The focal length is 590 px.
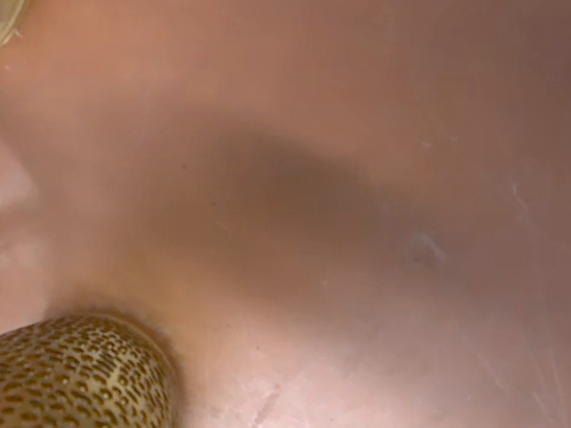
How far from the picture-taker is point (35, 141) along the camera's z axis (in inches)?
6.24

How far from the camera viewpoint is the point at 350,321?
16.6 centimetres

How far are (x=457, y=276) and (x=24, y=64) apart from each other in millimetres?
125

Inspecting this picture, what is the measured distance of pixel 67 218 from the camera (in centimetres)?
16.1

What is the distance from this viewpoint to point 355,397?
6.63 inches

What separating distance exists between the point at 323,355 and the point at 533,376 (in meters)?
0.05

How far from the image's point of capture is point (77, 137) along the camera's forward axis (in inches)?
6.24

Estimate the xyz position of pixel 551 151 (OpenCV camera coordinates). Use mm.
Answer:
(57, -12, 162)

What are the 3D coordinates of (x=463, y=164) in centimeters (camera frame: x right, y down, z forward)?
(3.9, -1.0, 16.1)

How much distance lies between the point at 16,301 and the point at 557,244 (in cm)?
14.1

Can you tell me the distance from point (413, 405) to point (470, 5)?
0.09 m

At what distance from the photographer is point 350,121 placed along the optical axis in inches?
6.29

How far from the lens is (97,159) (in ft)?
0.52

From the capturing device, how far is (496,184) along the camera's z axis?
0.16 meters

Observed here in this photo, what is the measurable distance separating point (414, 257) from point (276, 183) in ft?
0.12

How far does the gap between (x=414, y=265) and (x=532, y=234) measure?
26 mm

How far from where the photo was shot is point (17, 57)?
156 mm

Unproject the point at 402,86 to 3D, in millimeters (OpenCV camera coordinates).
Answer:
(25, -28, 159)
